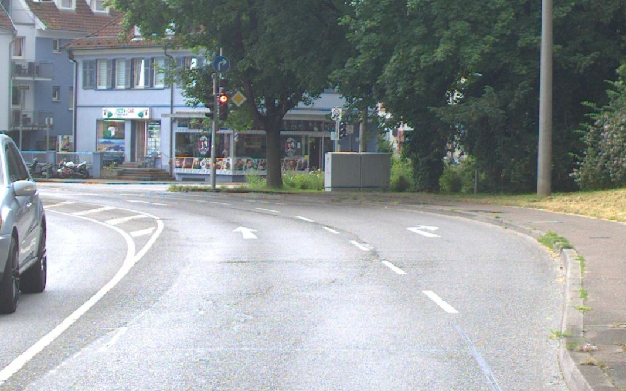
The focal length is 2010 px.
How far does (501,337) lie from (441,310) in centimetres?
272

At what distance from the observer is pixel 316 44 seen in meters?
60.8

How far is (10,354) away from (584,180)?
39.9m

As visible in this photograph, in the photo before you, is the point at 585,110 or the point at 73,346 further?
the point at 585,110

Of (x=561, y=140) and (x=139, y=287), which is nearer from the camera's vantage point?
(x=139, y=287)

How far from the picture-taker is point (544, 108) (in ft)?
173

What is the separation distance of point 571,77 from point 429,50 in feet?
14.4

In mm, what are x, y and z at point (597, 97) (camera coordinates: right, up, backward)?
(8159, 2802, -57594)

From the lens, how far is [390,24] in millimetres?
51901

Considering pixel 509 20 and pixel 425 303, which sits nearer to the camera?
pixel 425 303

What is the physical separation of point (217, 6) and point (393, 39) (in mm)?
9705

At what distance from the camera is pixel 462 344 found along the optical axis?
16.0m

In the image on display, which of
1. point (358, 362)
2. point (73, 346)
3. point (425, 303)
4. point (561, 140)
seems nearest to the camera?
point (358, 362)

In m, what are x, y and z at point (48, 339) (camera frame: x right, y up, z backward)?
(-2.15, -1.17, -16.32)

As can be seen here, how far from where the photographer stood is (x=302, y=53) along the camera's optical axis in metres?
60.6

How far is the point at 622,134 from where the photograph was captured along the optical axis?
49.4 meters

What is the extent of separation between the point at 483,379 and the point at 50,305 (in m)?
7.40

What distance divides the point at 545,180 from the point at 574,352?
3821 centimetres

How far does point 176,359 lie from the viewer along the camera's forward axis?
14811 millimetres

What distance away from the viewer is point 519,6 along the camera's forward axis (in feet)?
166

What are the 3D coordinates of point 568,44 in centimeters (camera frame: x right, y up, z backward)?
(628, 370, -4937)

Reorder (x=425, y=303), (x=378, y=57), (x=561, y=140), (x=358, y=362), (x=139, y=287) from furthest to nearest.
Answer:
(x=378, y=57) → (x=561, y=140) → (x=139, y=287) → (x=425, y=303) → (x=358, y=362)

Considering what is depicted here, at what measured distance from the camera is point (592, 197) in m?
45.4
